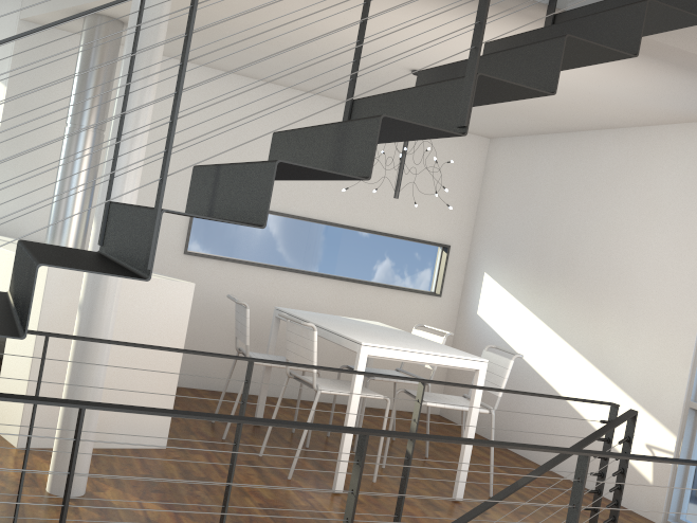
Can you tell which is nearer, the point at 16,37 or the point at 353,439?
the point at 16,37

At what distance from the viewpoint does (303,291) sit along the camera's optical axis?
22.4 ft

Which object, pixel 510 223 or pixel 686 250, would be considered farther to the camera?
pixel 510 223

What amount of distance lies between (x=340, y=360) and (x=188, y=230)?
4.88 feet

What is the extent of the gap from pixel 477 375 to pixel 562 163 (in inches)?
87.4

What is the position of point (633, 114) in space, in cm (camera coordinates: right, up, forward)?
(163, 84, 532)

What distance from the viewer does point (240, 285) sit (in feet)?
21.9

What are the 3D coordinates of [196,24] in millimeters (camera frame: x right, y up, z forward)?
(-825, 1283, 5146)

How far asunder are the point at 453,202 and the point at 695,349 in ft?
8.83

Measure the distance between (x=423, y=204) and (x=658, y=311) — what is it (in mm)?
2360

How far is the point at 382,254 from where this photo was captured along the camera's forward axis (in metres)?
7.14

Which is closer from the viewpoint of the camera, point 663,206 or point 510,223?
point 663,206

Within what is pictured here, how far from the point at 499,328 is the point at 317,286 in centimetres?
136

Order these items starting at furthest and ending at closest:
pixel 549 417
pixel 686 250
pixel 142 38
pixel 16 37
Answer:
pixel 549 417
pixel 686 250
pixel 142 38
pixel 16 37

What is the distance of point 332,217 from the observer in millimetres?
6875

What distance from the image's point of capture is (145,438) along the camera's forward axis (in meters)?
4.67

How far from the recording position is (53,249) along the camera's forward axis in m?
2.72

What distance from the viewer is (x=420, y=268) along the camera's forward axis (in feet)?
23.8

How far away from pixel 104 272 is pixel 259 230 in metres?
4.63

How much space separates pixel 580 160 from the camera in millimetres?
6148

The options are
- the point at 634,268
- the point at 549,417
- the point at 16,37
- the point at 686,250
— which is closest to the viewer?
the point at 16,37

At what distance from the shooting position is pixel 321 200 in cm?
683

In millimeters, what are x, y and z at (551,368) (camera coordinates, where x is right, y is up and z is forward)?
(1326, -701, 6063)
